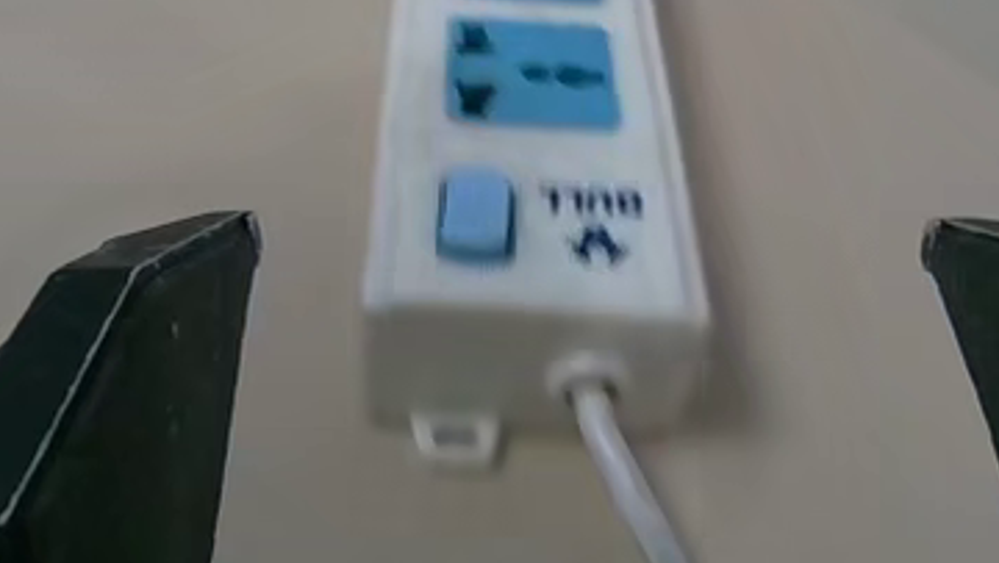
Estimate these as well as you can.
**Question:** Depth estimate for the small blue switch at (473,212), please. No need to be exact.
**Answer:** Around 17 cm

